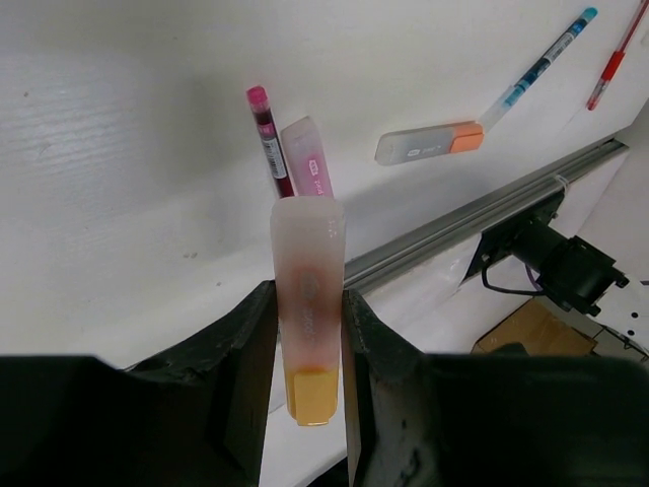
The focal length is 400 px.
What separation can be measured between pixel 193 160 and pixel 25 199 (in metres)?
0.08

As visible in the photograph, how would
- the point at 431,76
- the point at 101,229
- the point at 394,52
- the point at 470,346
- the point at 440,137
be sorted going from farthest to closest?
the point at 470,346 → the point at 440,137 → the point at 431,76 → the point at 394,52 → the point at 101,229

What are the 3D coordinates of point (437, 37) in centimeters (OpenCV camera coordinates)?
(7.7, -14.3, 26.8)

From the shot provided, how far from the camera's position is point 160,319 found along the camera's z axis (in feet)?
0.92

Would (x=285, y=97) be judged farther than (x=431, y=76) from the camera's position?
No

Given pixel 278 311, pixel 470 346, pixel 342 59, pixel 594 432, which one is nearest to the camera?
pixel 594 432

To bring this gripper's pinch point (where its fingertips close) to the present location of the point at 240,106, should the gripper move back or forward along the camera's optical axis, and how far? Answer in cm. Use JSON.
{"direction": "forward", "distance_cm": 6.7}

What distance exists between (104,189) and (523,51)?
0.34 metres

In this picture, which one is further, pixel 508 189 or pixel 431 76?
pixel 508 189

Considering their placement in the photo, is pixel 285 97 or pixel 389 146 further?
pixel 389 146

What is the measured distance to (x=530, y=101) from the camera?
0.40m

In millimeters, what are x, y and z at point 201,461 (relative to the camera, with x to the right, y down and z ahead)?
(-20, 35, 65)

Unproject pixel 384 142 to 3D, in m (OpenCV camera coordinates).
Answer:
(0.046, -0.080, 0.303)

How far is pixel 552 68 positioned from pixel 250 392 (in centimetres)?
42.6

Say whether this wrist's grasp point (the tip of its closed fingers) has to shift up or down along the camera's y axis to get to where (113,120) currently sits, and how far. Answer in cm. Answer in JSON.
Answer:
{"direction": "up", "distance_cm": 7.5}

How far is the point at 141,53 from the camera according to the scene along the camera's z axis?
17.2 centimetres

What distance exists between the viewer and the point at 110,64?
168 millimetres

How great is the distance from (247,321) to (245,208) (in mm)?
171

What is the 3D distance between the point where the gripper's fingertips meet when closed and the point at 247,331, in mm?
56

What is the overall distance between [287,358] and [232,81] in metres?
0.14

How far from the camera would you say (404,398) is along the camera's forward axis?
0.04 m

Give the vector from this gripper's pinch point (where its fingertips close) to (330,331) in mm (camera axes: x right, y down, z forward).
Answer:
(8, 15, 1)

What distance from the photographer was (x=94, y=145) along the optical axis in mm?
184

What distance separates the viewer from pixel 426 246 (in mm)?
464

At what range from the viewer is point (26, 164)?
173 mm

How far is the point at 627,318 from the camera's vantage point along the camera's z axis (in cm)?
46.7

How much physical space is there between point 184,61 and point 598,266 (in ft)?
1.71
